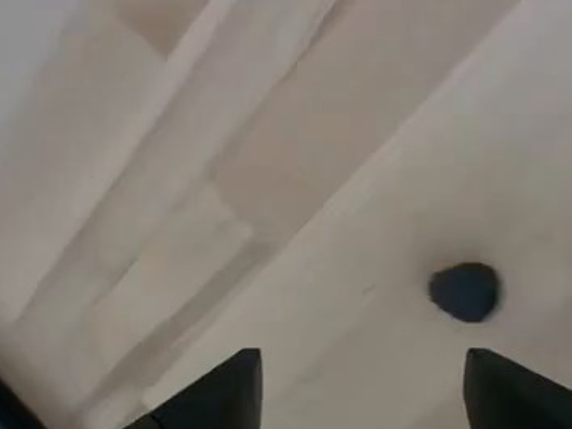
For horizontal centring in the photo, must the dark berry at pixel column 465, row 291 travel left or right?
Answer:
Left
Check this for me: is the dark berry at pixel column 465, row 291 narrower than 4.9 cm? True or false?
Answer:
True
